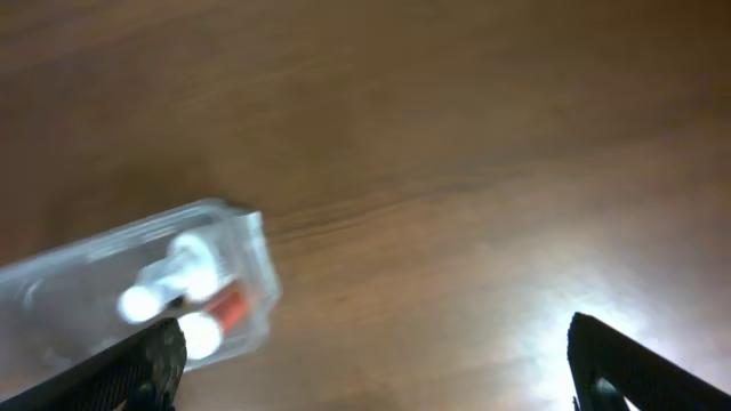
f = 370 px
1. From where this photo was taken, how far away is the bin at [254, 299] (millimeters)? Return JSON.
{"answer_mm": 359}
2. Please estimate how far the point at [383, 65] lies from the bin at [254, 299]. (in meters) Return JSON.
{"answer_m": 0.271}
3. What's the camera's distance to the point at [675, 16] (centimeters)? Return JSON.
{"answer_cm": 36.9}
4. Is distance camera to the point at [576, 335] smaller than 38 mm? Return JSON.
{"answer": false}
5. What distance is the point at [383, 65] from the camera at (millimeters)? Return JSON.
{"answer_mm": 387}
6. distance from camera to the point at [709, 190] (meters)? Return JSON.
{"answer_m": 0.376}
